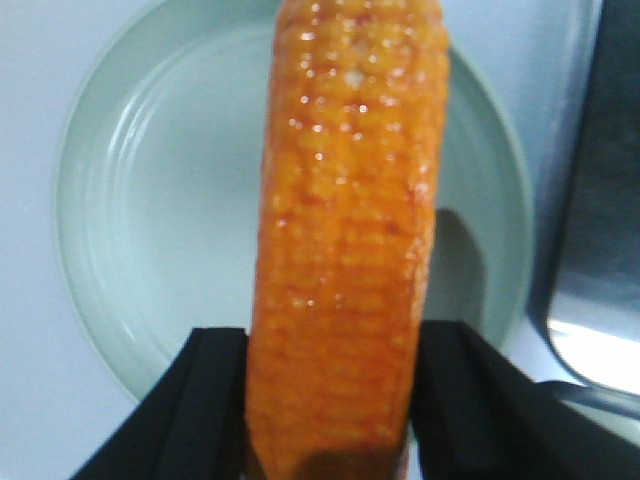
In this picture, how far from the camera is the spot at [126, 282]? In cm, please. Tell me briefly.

Along the camera's viewing axis, the spot at [126, 282] is 23.2 cm out.

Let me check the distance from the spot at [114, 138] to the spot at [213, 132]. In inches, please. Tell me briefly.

The real-world distance between the spot at [114, 138] and the spot at [213, 132] is approximately 1.8 in.

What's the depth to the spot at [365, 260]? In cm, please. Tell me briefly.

Along the camera's viewing axis, the spot at [365, 260] is 8.9 cm out.

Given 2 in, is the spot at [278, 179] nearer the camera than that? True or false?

False

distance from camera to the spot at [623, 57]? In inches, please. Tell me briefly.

The camera sees the spot at [623, 57] at a depth of 5.8 in.

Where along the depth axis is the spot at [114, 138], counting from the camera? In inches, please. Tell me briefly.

Seen from the camera, the spot at [114, 138] lies at a depth of 8.8 in.

